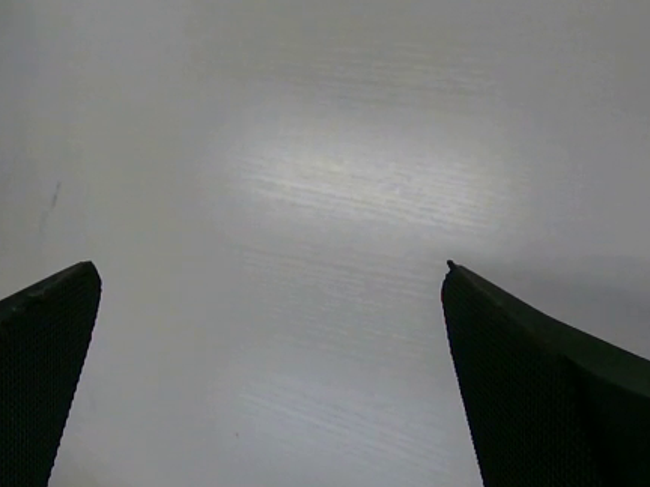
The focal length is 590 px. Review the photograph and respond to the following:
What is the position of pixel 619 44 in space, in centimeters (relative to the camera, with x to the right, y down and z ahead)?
(14.8, -10.1, 29.8)

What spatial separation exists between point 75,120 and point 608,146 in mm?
371

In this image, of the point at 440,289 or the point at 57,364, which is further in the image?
the point at 440,289

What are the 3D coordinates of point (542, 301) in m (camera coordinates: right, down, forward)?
(0.113, 0.030, 0.318)

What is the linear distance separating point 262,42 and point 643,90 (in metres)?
0.223

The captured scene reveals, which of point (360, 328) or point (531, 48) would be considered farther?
point (360, 328)

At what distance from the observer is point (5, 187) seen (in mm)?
480

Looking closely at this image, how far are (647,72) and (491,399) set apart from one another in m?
0.245

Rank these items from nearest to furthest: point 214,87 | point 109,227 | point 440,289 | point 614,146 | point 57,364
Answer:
1. point 57,364
2. point 614,146
3. point 440,289
4. point 214,87
5. point 109,227

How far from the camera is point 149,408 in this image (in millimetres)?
423

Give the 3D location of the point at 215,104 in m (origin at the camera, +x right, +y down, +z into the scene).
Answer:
(-0.075, -0.095, 0.394)

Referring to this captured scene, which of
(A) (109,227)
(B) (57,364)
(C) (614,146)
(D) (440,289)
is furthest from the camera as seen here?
(A) (109,227)

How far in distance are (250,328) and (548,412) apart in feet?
1.009

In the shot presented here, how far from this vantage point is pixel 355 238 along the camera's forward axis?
35.7 cm

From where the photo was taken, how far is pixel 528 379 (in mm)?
101

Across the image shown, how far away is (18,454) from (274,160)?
0.286 metres

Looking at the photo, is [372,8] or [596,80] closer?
[596,80]

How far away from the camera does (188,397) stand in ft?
1.343

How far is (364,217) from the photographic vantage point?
0.355m

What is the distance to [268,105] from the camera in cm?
37.8

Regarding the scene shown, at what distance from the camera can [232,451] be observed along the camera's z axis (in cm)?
39.7

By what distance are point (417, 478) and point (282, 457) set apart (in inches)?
3.42

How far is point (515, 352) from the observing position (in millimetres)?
106
